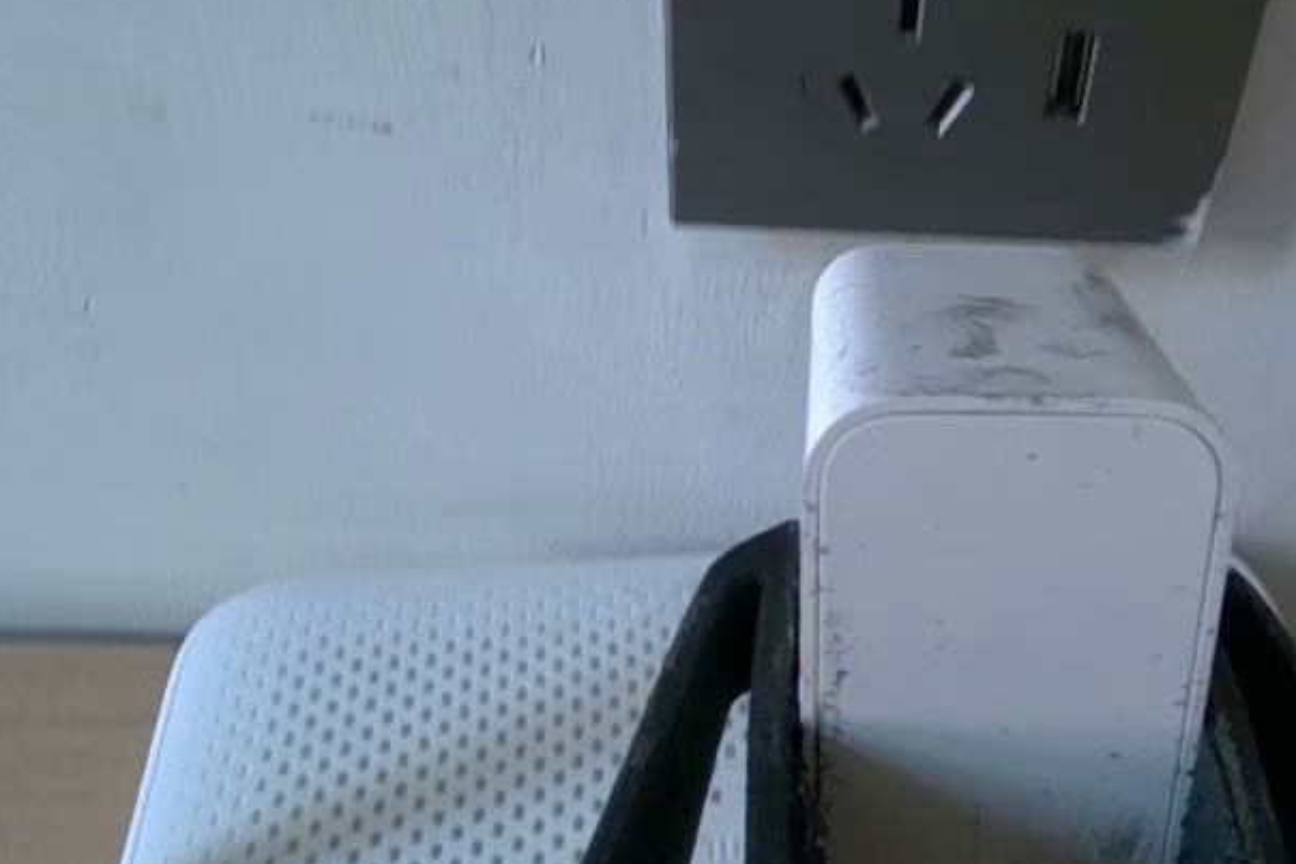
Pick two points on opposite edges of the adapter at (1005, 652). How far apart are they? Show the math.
Real size ≈ 2.9 cm
Edges: (801, 652), (1211, 652)
Size in pixels = 1211 - 801 = 410 px
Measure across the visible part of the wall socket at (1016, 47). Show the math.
Real size ≈ 9.1 cm
Edges: (664, 47), (1256, 47)
Size in pixels = 1256 - 664 = 592 px
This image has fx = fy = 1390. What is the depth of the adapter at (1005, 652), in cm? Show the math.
Distance from the camera = focal length · real size / size in pixels = 1390 · 2.9 / 410 = 9.8 cm
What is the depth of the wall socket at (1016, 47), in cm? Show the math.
Distance from the camera = focal length · real size / size in pixels = 1390 · 9.1 / 592 = 21.4 cm
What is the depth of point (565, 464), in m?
0.265
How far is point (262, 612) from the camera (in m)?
0.259
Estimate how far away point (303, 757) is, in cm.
23.8
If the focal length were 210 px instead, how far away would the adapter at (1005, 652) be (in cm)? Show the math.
Distance from the camera = focal length · real size / size in pixels = 210 · 2.9 / 410 = 1.5 cm
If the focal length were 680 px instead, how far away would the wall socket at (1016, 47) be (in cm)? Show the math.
Distance from the camera = focal length · real size / size in pixels = 680 · 9.1 / 592 = 10.5 cm
